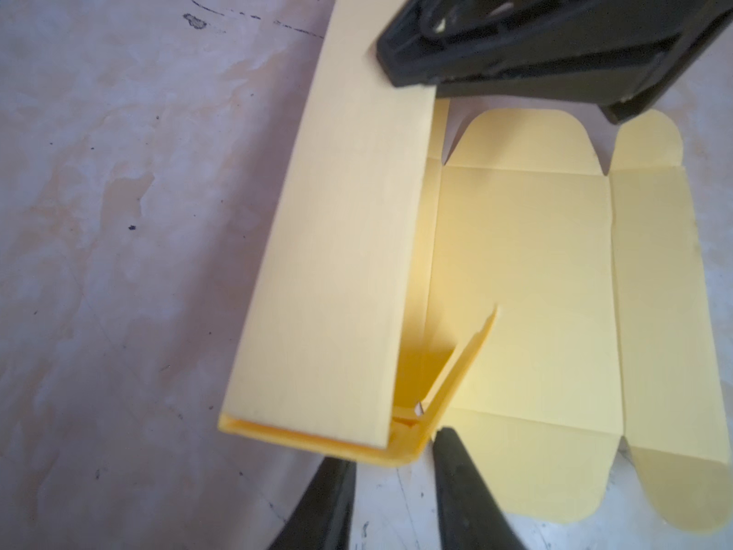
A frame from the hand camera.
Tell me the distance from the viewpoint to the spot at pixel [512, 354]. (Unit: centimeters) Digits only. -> 16.2
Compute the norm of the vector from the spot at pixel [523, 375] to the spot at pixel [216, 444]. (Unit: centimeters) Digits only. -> 16.4
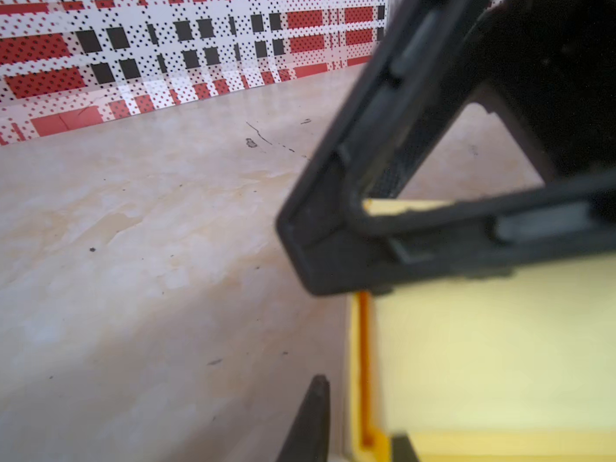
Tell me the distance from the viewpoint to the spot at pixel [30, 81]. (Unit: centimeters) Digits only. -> 37.6
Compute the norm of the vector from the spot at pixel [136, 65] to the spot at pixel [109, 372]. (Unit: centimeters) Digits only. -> 40.2
